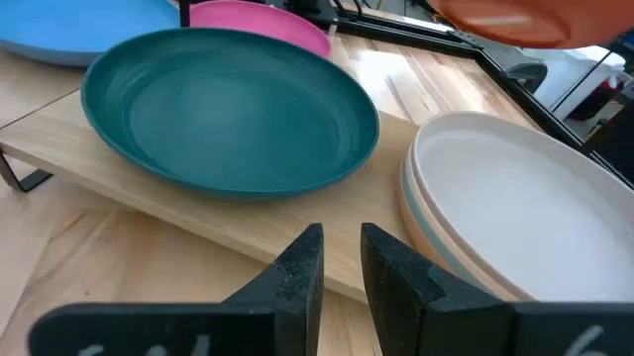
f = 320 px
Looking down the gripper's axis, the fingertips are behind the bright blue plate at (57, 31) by 27.5 centimeters.
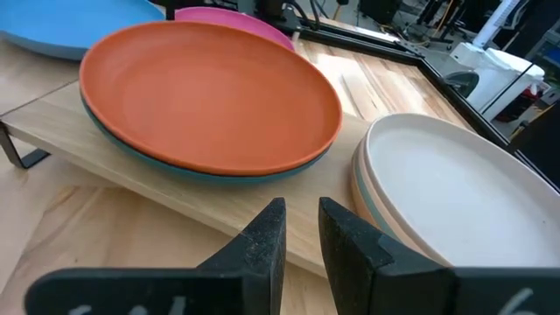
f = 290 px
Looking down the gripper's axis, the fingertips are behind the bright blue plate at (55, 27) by 27.6 centimeters.
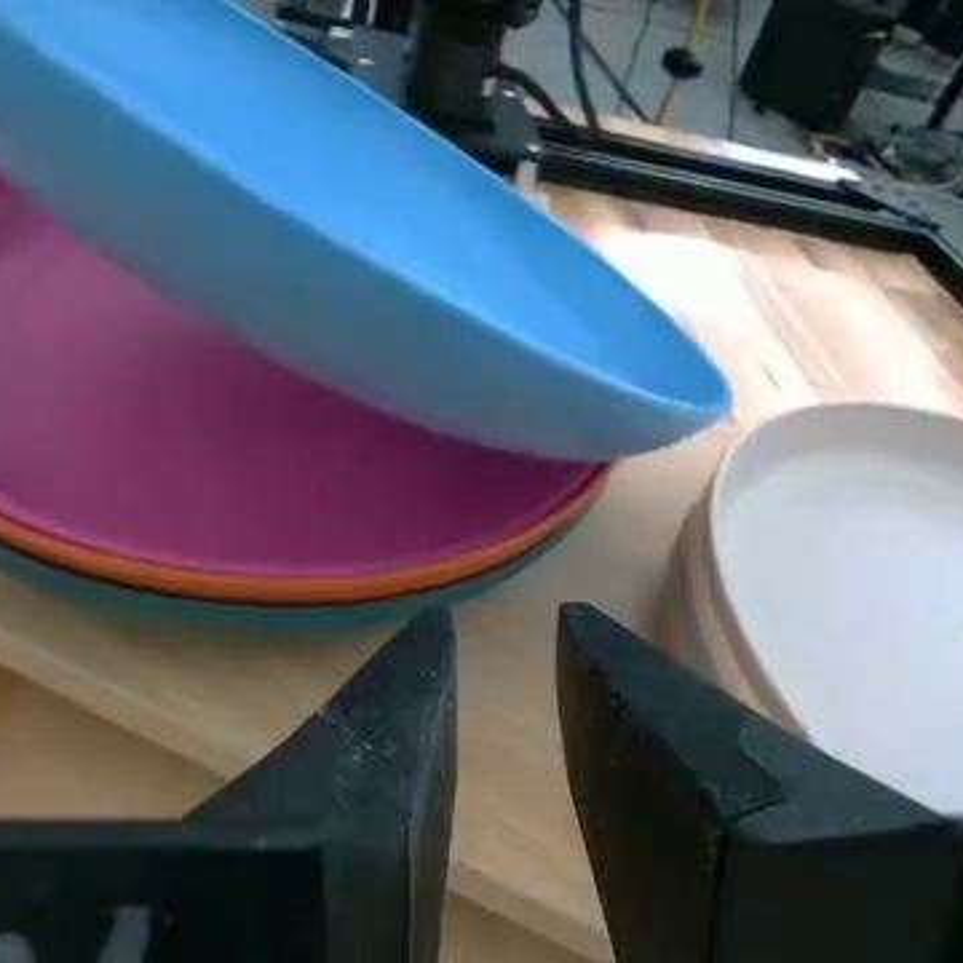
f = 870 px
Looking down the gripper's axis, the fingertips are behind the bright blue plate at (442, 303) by 3.9 centimeters.
